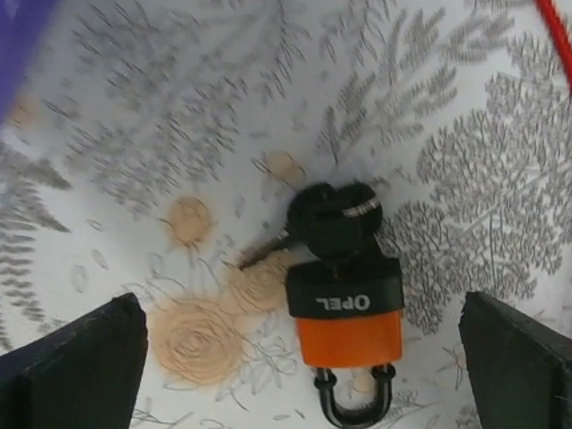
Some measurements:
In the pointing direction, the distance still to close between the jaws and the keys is 0.064m.
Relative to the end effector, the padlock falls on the right.
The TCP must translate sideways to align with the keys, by 0.010m right.
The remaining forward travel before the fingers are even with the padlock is 0.037m.
